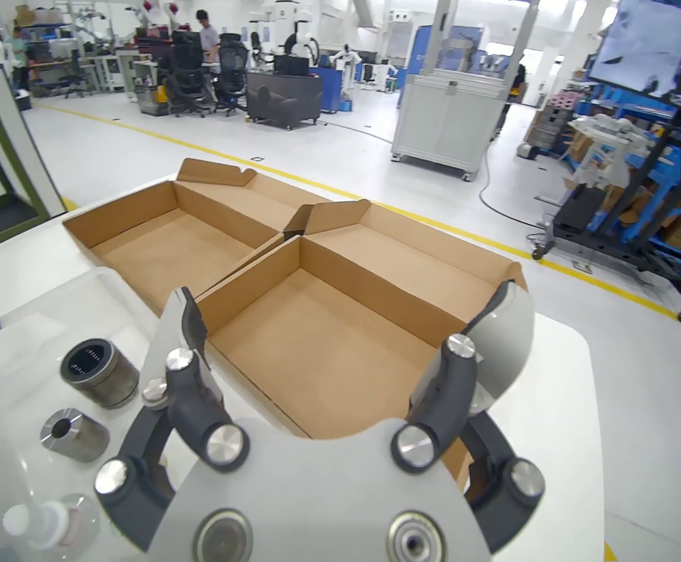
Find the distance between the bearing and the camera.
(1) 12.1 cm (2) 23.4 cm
(2) 23.4 cm

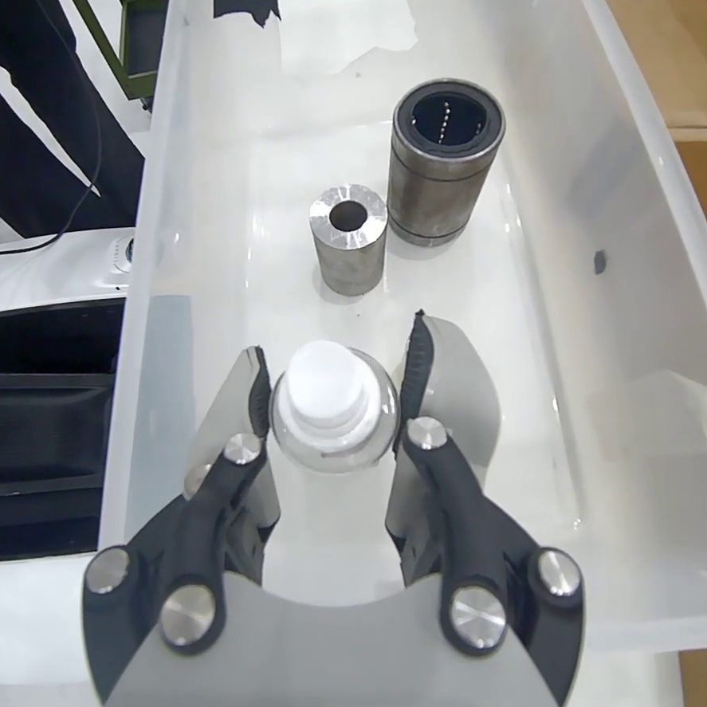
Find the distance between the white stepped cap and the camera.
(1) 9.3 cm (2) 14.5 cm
(1) 9.3 cm

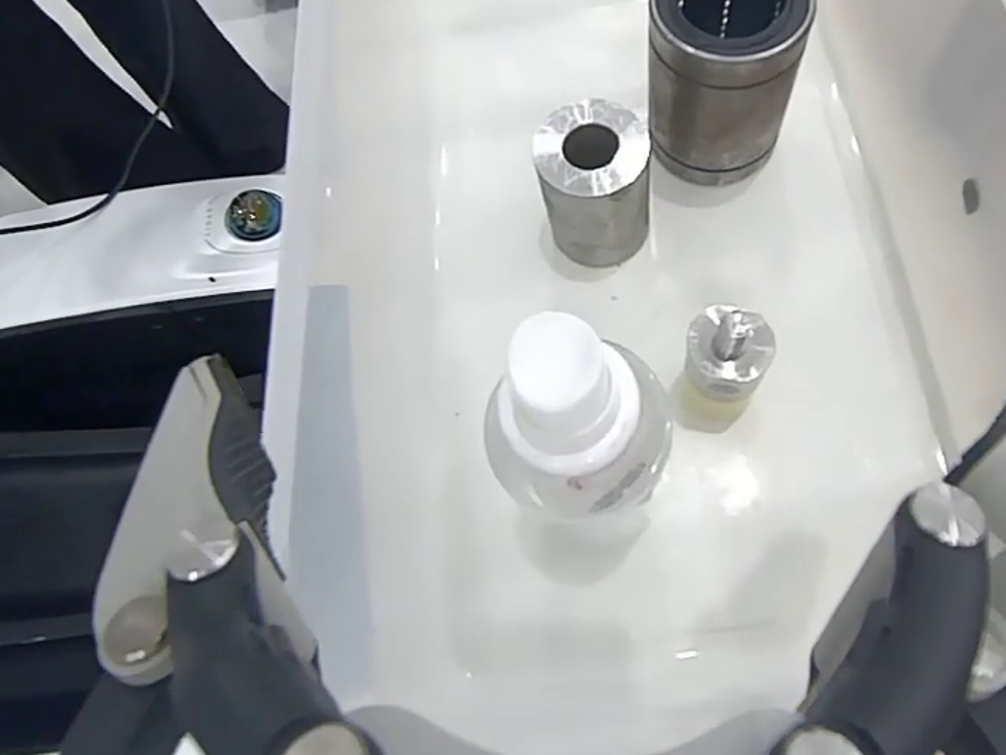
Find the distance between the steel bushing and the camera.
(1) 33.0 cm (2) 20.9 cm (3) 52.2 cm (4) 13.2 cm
(2) 20.9 cm

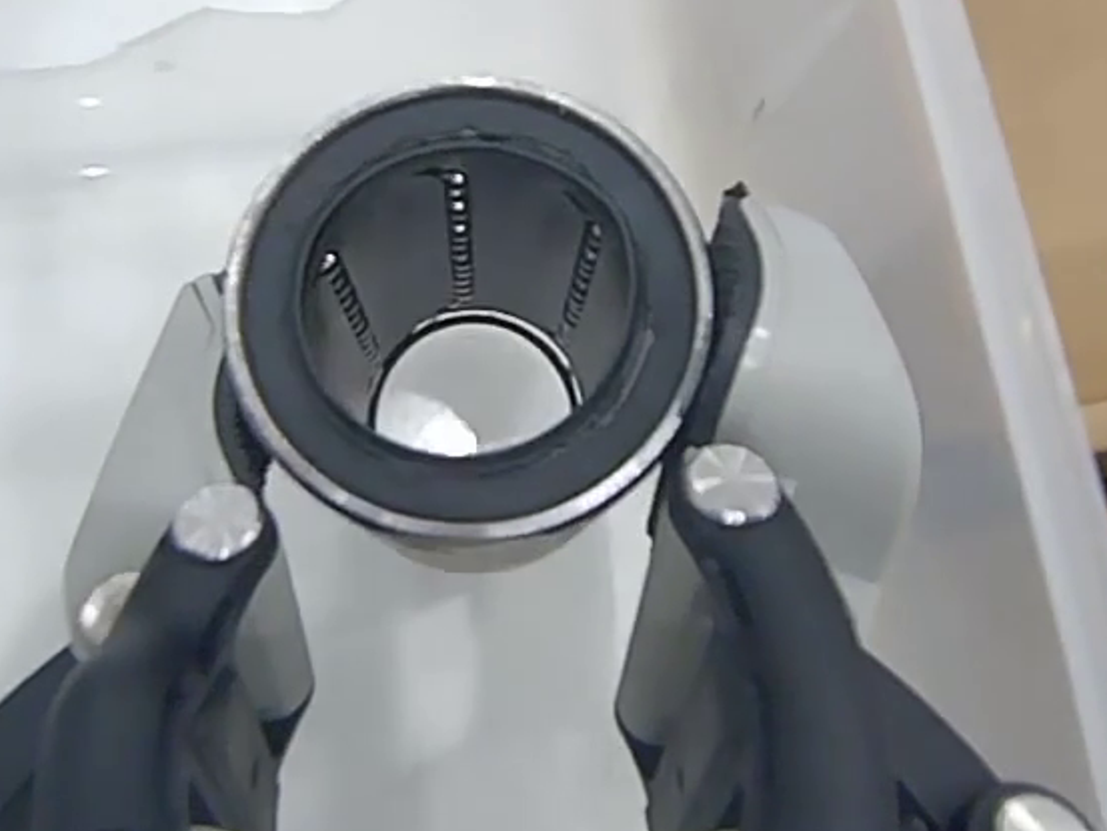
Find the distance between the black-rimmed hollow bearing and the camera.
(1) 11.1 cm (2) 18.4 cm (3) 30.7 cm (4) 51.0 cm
(1) 11.1 cm

